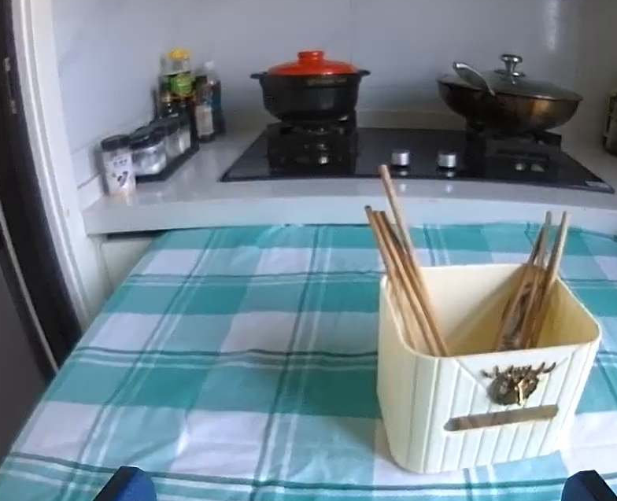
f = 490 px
<question>Which sits closer to the camera, the spot at (160, 82) or the cream chopstick holder at (486, 365), in this frame?
Options: the spot at (160, 82) | the cream chopstick holder at (486, 365)</question>
<answer>the cream chopstick holder at (486, 365)</answer>
<question>Which sits closer to the camera, the spot at (311, 68) or the spot at (253, 88), in this frame?
Options: the spot at (311, 68) | the spot at (253, 88)</question>
<answer>the spot at (311, 68)</answer>
<question>Which sits closer to the camera, the spot at (615, 57) or the spot at (204, 225), in this frame?
Options: the spot at (204, 225) | the spot at (615, 57)</question>
<answer>the spot at (204, 225)</answer>
<question>Work out how far the spot at (91, 174) is from the camera's viewpoint.
Options: 23.6 in | 34.1 in | 16.3 in | 11.3 in</question>
<answer>34.1 in</answer>
<question>What is the depth value of the spot at (175, 214)?
Options: 32.2 in | 15.8 in | 7.7 in | 65.7 in</question>
<answer>32.2 in</answer>
<question>Next, the distance between the spot at (615, 57) and the cream chopstick holder at (486, 365).
Options: 85.7 in | 48.9 in</question>
<answer>48.9 in</answer>
<question>How far off is the spot at (175, 214) from the spot at (311, 68)?
Options: 33.7 in | 15.6 in</question>
<answer>15.6 in</answer>
<question>how far is it the spot at (253, 88) to the spot at (91, 174)
Options: 32.2 in | 15.0 in | 22.0 in</question>
<answer>22.0 in</answer>
